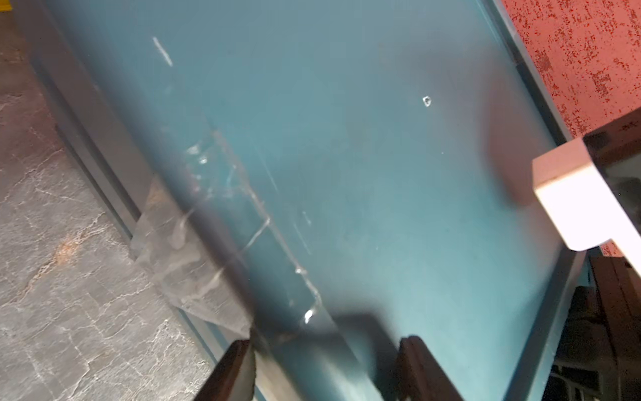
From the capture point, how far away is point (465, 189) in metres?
0.130

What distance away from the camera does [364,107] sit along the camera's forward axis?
111 mm

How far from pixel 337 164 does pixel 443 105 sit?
0.060 metres

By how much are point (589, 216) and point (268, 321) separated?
12.1 cm

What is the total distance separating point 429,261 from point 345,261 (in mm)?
34

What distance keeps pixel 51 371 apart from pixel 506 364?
10.63 inches

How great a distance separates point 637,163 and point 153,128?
5.77 inches

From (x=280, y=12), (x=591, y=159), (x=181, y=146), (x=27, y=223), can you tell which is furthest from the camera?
(x=27, y=223)

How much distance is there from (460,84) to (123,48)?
0.126 meters

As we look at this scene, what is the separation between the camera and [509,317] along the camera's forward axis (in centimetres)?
13.1

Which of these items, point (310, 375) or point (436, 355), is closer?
point (310, 375)

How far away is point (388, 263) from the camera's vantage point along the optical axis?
0.346 feet

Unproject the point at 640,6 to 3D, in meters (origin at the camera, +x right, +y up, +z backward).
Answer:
(0.517, 0.294, -0.503)

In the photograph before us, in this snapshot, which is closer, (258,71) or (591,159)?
(258,71)

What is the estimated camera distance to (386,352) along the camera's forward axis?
10.1cm

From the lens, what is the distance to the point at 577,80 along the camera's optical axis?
60.0cm

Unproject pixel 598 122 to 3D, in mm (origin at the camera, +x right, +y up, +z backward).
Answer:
(514, 137, -598)

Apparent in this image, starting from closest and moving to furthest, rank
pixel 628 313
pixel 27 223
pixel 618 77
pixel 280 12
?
pixel 280 12 → pixel 628 313 → pixel 27 223 → pixel 618 77

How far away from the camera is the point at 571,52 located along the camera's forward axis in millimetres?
590

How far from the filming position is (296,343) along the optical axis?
0.084 metres

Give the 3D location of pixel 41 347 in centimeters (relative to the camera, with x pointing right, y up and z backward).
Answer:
(-18.2, -8.9, -23.3)

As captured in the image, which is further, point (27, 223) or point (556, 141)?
point (27, 223)

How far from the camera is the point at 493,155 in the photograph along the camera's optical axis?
14.3cm
